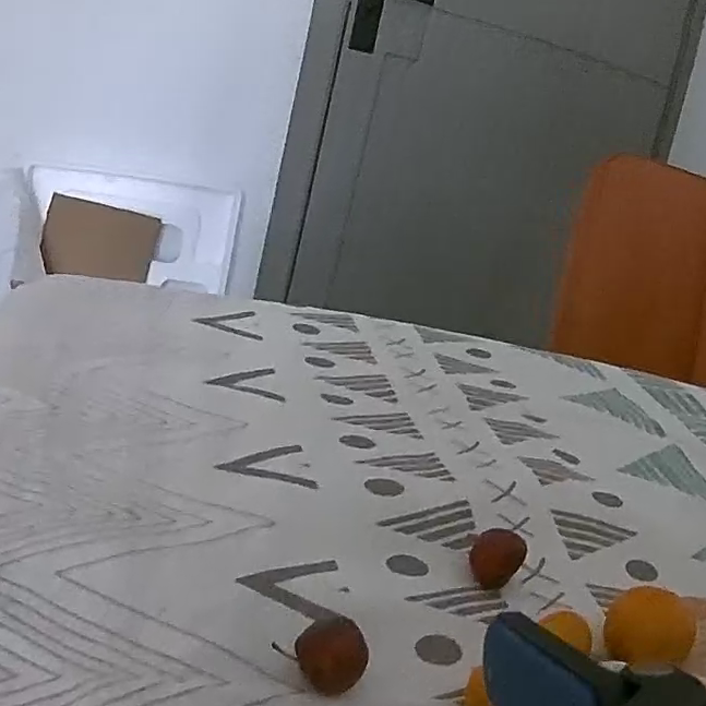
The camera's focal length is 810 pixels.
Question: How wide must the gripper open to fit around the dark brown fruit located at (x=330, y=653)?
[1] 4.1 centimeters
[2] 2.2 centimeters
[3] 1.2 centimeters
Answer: 2

